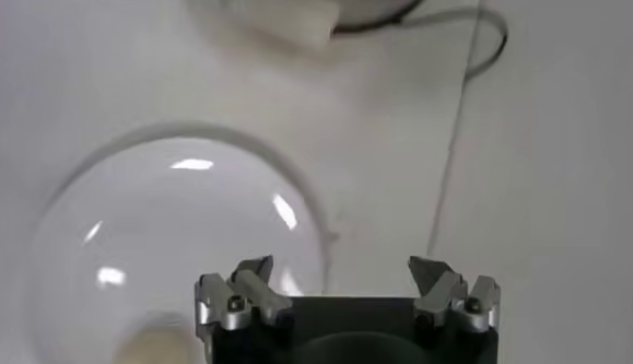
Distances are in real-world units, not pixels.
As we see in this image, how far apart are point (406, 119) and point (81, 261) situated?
1.462 feet

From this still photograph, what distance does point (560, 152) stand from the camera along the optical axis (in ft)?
2.00

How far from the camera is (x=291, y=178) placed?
18.34 inches

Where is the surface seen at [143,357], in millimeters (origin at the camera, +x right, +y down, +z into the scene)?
(-178, 182, 373)

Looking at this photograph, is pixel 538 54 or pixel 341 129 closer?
pixel 341 129

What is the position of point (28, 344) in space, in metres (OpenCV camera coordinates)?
(-0.296, 0.168, 0.376)

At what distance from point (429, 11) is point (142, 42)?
1.358ft

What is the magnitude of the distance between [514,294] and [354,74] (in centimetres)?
42.8

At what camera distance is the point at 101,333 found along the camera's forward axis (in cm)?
39.4

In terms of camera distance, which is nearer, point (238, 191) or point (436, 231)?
point (238, 191)

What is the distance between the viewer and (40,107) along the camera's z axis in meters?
0.39

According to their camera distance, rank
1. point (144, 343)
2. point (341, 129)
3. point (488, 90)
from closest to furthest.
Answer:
point (144, 343) < point (341, 129) < point (488, 90)

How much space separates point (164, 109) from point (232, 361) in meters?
0.37

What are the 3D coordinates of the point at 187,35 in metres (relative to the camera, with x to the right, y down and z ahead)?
(-0.159, -0.181, 0.442)

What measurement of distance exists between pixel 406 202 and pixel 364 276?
120 millimetres

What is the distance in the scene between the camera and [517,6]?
1.946 feet

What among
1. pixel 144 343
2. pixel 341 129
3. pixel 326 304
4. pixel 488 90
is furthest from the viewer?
pixel 488 90

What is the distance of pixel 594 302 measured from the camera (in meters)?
0.61

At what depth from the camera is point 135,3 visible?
1.406 feet

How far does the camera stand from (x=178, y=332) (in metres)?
0.41

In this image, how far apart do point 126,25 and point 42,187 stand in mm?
206

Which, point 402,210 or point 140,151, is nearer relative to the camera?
point 140,151

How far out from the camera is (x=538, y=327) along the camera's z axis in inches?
22.60
